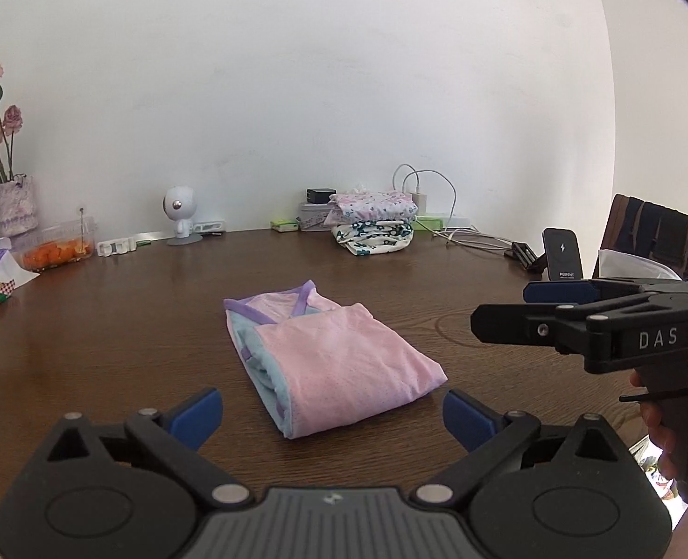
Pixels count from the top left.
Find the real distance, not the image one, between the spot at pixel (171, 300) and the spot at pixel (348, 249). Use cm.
~33.2 cm
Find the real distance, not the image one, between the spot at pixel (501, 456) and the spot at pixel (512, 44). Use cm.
~119.3 cm
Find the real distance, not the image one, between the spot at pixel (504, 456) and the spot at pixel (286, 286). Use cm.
~42.3 cm
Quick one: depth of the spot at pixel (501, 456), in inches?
~2.7 in
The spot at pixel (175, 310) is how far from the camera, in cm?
~39.7 cm
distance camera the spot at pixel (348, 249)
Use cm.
~64.1 cm
